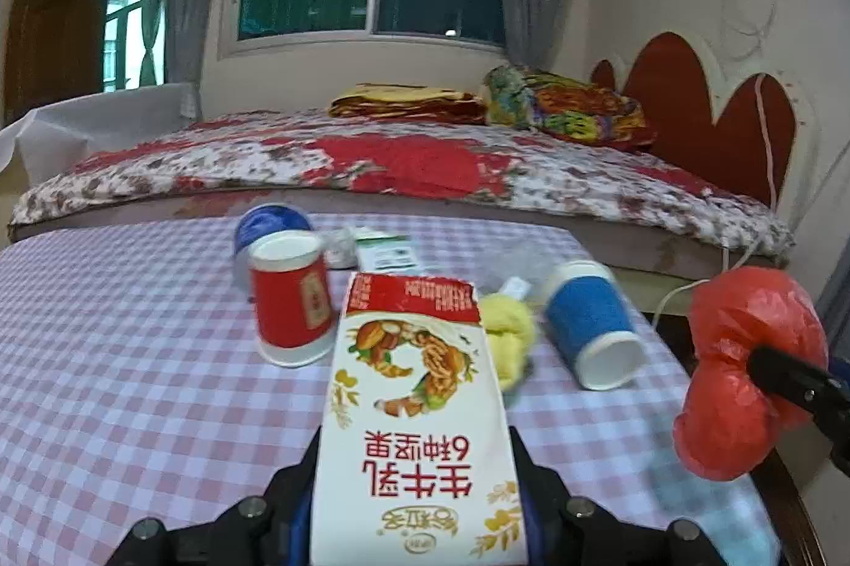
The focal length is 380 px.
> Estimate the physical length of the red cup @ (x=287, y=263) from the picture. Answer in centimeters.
9.8 centimeters end to end.
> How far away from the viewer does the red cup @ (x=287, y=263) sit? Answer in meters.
0.230 meters from the camera.
